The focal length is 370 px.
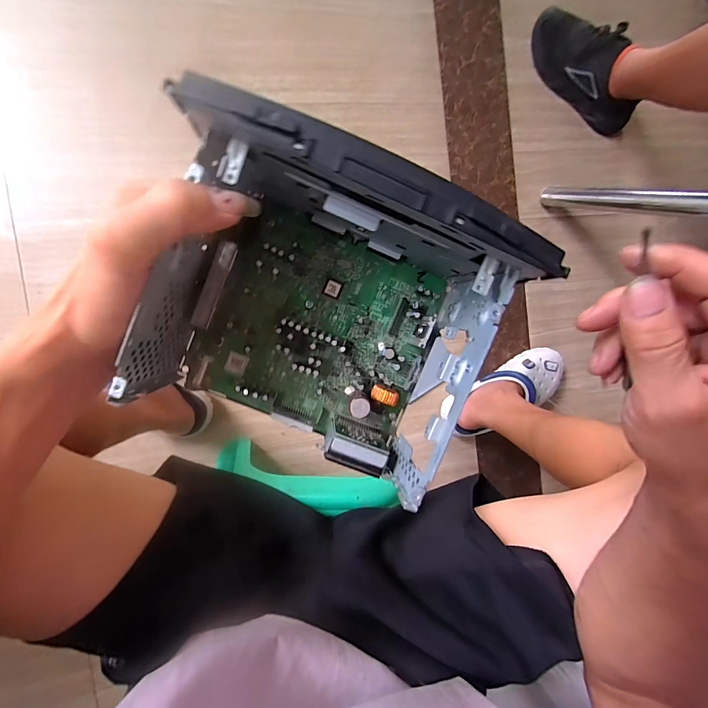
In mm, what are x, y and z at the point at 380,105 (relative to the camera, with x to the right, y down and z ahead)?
(51, -479, 710)

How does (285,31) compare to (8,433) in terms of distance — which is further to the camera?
(285,31)

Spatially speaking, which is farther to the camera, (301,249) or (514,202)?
(514,202)

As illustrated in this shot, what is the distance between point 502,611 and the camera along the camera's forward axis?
0.35 metres

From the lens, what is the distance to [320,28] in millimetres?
684

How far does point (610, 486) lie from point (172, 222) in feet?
1.35

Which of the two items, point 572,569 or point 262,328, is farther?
point 572,569

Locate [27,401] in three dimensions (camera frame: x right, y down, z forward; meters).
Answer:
(-0.161, 0.023, 0.182)

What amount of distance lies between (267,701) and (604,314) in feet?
1.08

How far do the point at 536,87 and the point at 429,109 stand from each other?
217mm

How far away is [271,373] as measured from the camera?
0.28 m

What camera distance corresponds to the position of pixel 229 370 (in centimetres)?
28.3

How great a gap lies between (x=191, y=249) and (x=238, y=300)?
0.06m

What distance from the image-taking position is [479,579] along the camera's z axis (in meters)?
0.36

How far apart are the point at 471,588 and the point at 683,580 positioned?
7.17 inches

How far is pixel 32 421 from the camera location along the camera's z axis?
18.8 cm

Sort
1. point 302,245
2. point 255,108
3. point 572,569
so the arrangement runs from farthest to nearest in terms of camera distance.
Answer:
1. point 572,569
2. point 302,245
3. point 255,108

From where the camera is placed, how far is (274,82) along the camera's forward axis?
678 millimetres

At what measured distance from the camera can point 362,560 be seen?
0.40 metres

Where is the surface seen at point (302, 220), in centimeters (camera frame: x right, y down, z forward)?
(-3.9, -10.0, 27.6)

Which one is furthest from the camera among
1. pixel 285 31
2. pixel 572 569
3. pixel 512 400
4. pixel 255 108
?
pixel 285 31

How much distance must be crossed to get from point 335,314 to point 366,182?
0.12m

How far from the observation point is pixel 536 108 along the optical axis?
0.73 m
